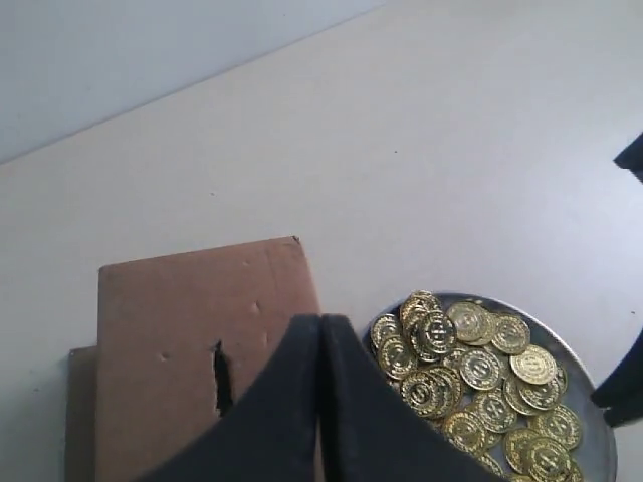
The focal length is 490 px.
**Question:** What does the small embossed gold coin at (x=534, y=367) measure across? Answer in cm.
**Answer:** That'd be about 3.2 centimetres.

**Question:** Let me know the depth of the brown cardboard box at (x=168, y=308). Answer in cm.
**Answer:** I'd estimate 30.8 centimetres.

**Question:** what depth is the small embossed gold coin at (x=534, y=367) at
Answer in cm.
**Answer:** Looks like 39.8 centimetres.

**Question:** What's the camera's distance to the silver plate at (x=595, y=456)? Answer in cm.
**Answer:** It's 36.2 centimetres away.

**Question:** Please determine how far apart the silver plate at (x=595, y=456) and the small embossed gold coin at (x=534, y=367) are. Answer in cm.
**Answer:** roughly 7.1 centimetres

